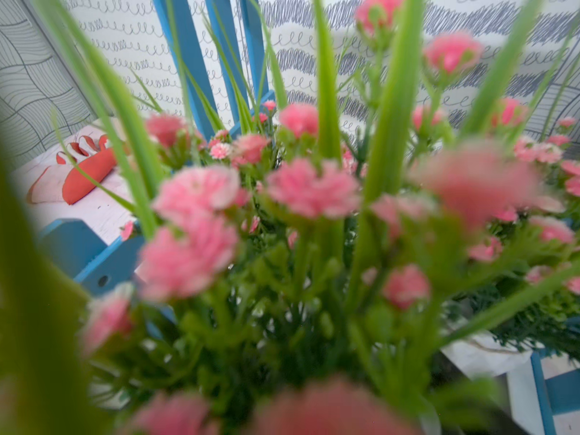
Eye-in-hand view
please estimate depth for the surface at (23,121)
(Unit: centimeters) 46.9
Which sits further from the lens, the surface at (576,71) or the surface at (53,230)? surface at (576,71)
I want to know how far the surface at (80,195) is from the camera. (Unit: centimeters) 37.2
Nearer to camera: the surface at (546,409), or the surface at (285,26)? surface at (546,409)
So how far away from us is the surface at (115,17) in this picture? (Unit: centimeters) 41.6
Estimate the true distance between the surface at (23,121) and the surface at (576,71). (Unit: centimeters) 84.5
